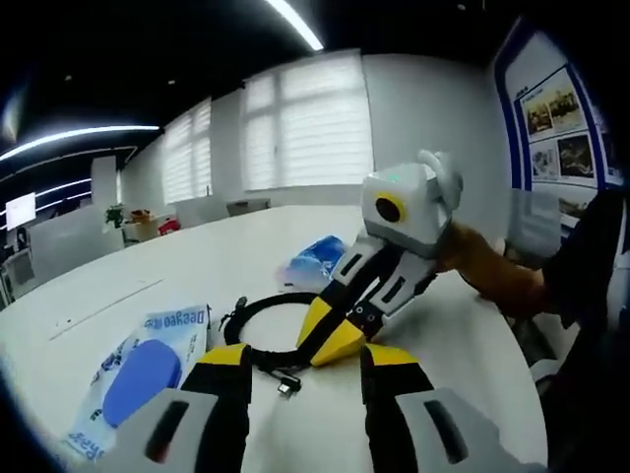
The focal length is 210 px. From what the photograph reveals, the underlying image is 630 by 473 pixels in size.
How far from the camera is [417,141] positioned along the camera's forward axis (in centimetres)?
172.0

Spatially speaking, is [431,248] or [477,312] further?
[477,312]

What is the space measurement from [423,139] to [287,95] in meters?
1.715

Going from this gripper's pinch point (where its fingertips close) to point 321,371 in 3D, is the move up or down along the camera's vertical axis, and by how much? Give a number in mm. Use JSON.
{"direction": "down", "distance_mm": 49}

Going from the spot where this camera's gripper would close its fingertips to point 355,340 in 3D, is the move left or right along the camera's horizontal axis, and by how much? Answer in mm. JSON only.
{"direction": "right", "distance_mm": 35}

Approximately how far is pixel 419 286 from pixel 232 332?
18.2 centimetres

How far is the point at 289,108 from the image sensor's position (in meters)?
2.140

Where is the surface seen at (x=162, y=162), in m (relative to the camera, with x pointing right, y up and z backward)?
(-3.115, 1.862, -3.268)

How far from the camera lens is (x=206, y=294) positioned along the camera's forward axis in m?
0.288

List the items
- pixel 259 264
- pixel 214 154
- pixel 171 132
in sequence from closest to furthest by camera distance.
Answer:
1. pixel 259 264
2. pixel 214 154
3. pixel 171 132

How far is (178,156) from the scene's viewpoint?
303.6cm

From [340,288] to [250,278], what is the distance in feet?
0.686

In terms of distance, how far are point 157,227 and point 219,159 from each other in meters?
1.355

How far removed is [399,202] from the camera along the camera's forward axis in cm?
13.5

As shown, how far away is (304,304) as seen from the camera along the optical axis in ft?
0.849

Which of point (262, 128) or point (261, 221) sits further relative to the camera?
point (262, 128)

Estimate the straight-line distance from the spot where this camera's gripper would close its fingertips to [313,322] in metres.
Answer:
0.044

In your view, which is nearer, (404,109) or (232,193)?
(404,109)

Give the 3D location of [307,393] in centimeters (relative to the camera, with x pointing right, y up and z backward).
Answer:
(-0.3, -10.7, -13.1)

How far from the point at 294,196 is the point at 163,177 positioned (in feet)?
10.241

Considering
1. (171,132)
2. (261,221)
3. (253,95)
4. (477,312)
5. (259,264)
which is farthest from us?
(171,132)

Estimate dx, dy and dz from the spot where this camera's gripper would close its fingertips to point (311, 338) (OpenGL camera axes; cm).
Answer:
(0.3, -2.2, -3.7)

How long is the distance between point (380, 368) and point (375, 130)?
2.320m

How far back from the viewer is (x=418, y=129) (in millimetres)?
1669

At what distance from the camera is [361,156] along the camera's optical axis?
2.040 meters

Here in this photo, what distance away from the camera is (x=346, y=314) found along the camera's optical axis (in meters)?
0.175

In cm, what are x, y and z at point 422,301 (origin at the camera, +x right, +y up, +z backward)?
(14.7, -6.6, -24.2)
